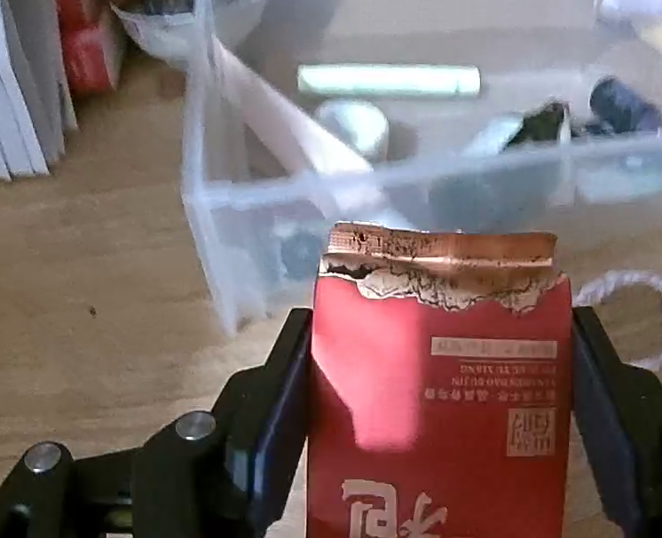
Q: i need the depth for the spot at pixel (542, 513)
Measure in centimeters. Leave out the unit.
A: 9.7
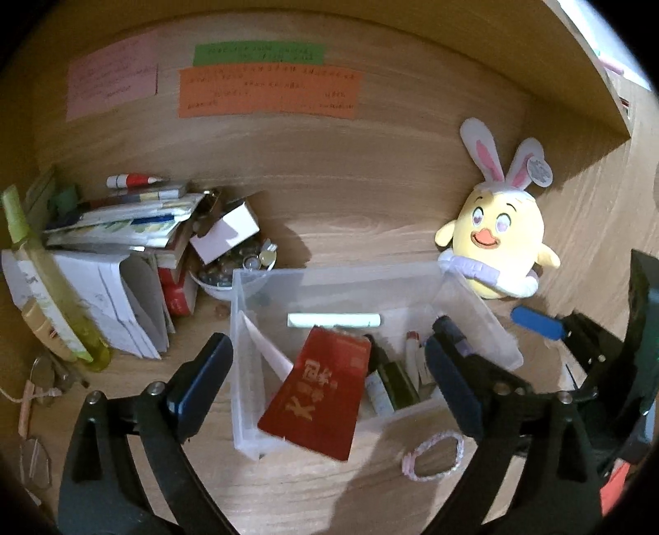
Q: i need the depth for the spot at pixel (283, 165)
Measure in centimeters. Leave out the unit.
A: 29.2
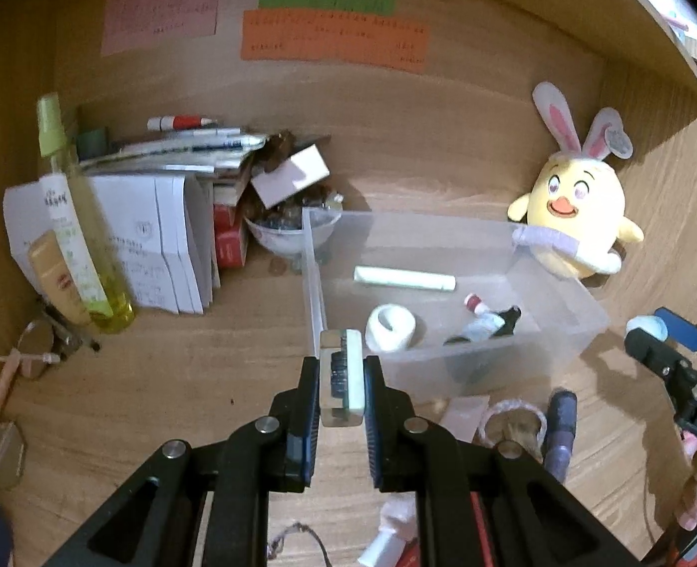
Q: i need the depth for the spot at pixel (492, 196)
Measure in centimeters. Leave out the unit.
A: 42.0
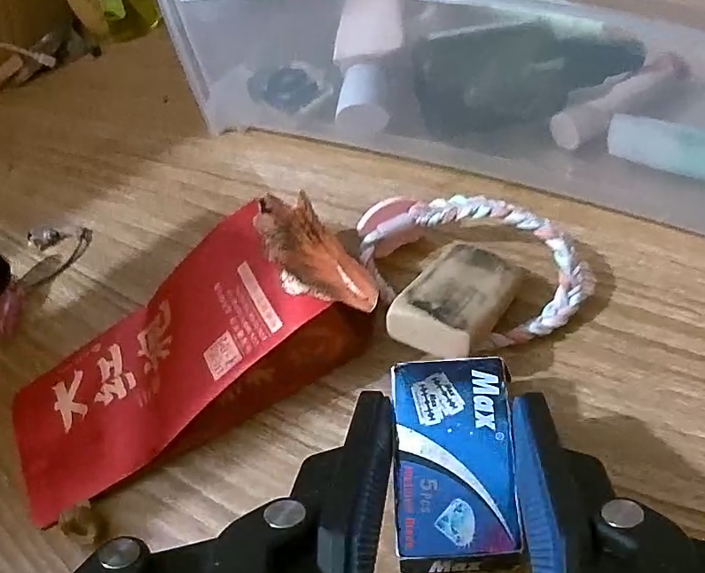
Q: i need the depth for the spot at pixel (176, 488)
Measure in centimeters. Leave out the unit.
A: 14.6
